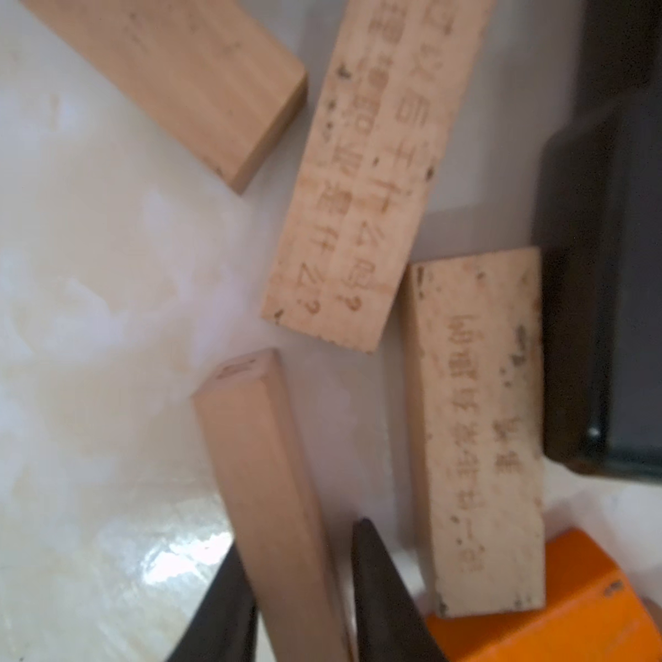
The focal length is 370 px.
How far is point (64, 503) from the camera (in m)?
0.098
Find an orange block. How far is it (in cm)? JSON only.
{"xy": [555, 601], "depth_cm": 8.5}
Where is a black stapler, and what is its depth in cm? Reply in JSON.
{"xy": [656, 287], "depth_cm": 6.0}
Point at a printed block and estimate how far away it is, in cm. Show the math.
Location: (473, 431)
Endpoints: (468, 256), (489, 613)
Size in pixels = √((489 - 468)² + (613 - 256)²) = 358 px
Actual size ≈ 7.5 cm
Depth = focal length · actual size / size in pixels = 370 · 7.5 / 358 = 7.8 cm
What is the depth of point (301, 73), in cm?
6.8
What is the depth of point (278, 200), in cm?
8.4
